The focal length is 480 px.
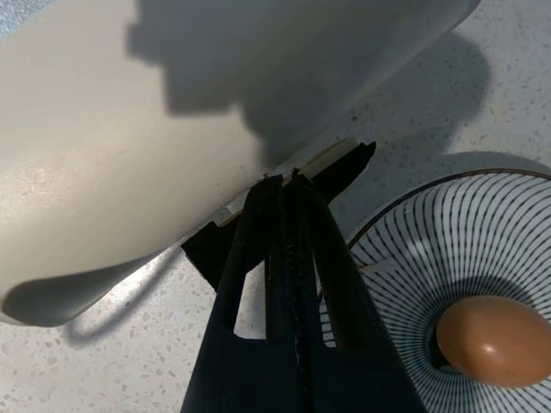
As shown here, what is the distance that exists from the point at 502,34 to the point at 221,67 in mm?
234

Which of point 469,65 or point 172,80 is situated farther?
point 469,65

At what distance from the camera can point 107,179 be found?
73 mm

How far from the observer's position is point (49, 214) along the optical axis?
72 mm

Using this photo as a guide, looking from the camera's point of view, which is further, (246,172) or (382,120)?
(382,120)

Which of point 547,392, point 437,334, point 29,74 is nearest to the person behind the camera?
point 29,74

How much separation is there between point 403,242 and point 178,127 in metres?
0.189

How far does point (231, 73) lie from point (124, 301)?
19.4 centimetres

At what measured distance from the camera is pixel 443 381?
10.25 inches

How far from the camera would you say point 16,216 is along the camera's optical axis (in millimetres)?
71

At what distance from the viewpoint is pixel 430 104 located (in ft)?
0.848

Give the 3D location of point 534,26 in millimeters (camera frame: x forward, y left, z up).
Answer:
(260, -131, 92)

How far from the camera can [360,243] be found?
0.236 m

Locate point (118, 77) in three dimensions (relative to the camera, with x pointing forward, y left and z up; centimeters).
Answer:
(7.0, 2.3, 1.9)

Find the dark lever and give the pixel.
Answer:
(335, 165)

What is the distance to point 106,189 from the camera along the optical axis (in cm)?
7.4

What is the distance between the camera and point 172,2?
0.226ft
